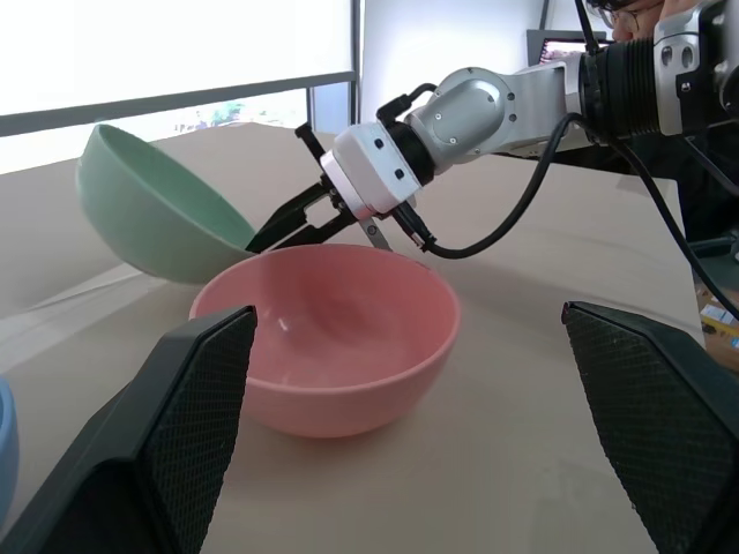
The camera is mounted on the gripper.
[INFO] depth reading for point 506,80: 294mm.
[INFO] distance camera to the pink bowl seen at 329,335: 293mm.
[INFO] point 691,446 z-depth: 64mm.
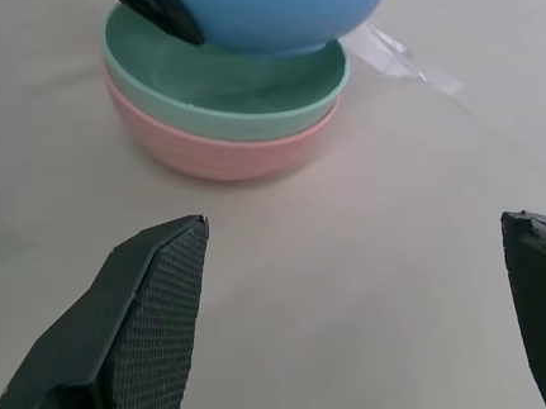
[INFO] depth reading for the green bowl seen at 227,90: 321mm.
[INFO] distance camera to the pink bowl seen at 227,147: 249mm.
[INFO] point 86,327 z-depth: 67mm.
